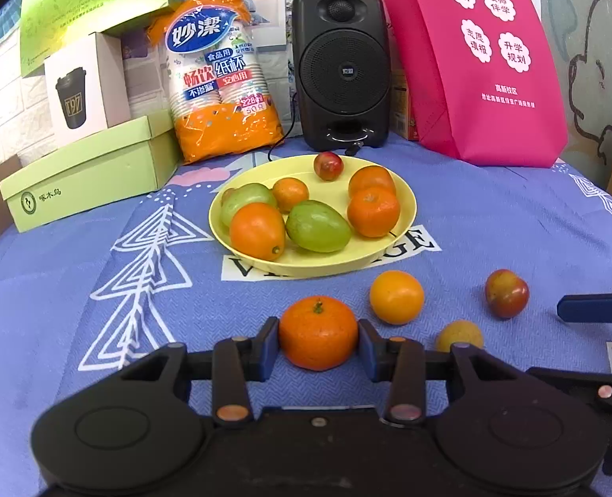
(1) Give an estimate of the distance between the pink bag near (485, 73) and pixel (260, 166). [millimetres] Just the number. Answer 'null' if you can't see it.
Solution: 339
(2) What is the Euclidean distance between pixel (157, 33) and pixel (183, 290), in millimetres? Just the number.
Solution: 370
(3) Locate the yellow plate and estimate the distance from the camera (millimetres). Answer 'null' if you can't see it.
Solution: (406, 200), 250 mm
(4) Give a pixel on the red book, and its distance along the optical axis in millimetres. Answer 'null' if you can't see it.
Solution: null
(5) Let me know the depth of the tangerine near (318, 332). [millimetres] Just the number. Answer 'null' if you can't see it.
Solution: 131
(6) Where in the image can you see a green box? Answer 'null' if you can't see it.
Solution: (93, 172)
